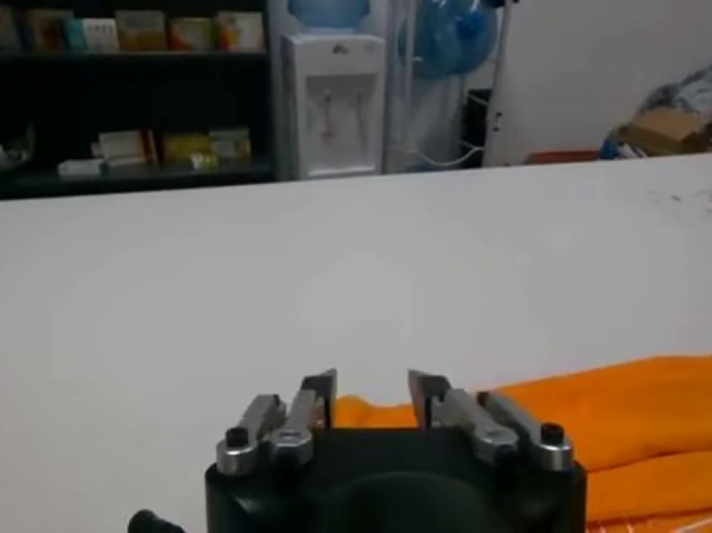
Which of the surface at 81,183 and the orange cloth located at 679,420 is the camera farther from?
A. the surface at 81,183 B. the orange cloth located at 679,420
A. the surface at 81,183
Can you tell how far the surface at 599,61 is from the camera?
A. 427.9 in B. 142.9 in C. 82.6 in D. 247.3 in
C. 82.6 in
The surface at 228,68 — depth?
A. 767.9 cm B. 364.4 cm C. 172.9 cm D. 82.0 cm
C. 172.9 cm
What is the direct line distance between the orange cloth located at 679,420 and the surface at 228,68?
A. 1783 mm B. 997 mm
A. 1783 mm
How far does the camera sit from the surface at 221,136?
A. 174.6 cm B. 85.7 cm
A. 174.6 cm
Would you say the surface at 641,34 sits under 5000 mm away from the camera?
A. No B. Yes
B. Yes
